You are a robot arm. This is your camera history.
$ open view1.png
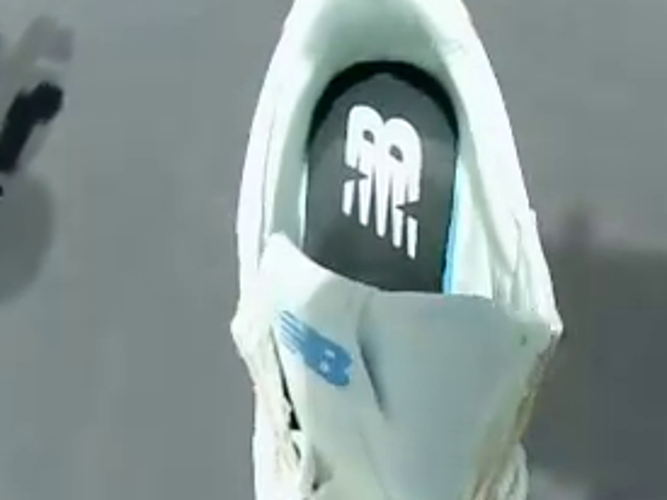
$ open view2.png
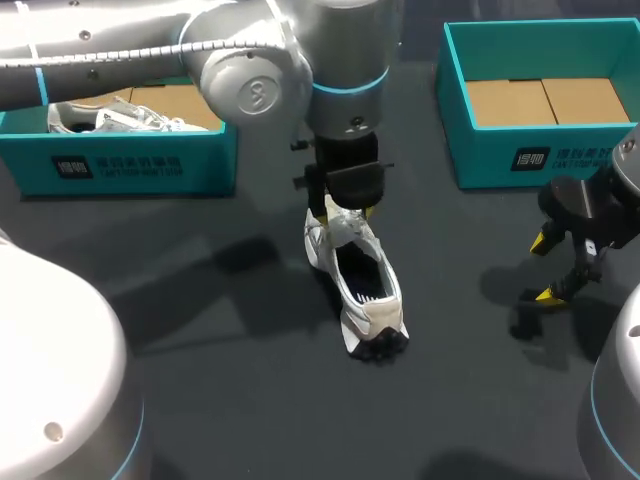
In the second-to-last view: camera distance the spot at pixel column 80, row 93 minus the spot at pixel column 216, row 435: 4.8 centimeters
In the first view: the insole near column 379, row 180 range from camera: 19.7 centimeters
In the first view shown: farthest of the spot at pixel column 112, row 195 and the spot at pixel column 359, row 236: the spot at pixel column 112, row 195
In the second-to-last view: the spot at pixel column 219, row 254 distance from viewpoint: 24.2 centimeters
